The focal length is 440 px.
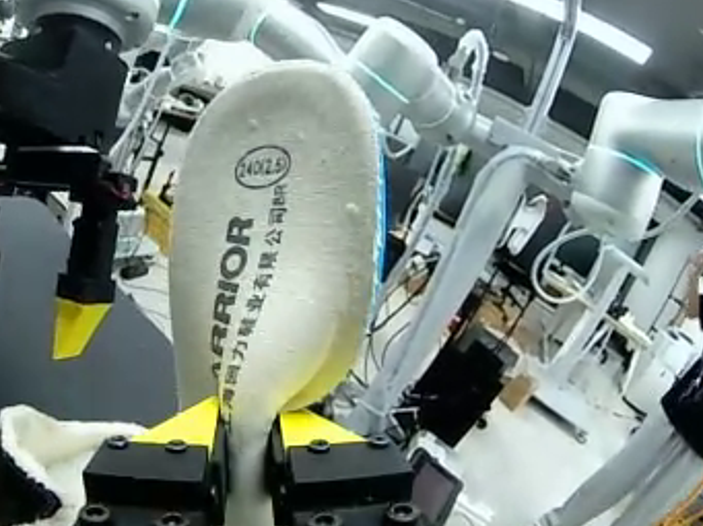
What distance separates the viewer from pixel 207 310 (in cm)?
11.1

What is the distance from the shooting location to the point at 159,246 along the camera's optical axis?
222.9 centimetres

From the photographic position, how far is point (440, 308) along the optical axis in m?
1.07

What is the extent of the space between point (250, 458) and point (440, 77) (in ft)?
2.52

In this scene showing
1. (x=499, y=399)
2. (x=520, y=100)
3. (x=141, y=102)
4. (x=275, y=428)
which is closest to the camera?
(x=275, y=428)

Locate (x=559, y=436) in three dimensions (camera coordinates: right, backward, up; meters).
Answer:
(1.513, -2.639, -1.186)

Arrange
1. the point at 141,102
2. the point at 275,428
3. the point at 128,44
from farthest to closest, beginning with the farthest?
1. the point at 141,102
2. the point at 128,44
3. the point at 275,428

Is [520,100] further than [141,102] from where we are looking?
Yes

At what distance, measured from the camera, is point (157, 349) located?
462 millimetres

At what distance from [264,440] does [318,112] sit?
0.08 m

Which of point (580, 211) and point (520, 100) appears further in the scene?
point (520, 100)

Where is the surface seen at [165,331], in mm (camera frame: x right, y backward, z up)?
(-770, -1702, -295)

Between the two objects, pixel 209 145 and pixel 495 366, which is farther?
pixel 495 366

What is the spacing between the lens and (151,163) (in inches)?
93.07

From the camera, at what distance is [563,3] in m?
0.79

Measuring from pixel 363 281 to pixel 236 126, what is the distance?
0.06m

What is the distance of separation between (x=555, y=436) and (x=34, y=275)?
3.07 m

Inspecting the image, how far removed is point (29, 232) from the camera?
1.662 ft

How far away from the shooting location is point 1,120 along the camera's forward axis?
0.14m

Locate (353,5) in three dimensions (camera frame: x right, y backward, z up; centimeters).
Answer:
(17.7, -484.4, 322.4)

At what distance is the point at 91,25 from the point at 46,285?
0.38 m

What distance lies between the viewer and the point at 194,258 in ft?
0.37

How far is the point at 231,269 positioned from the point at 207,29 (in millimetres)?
344
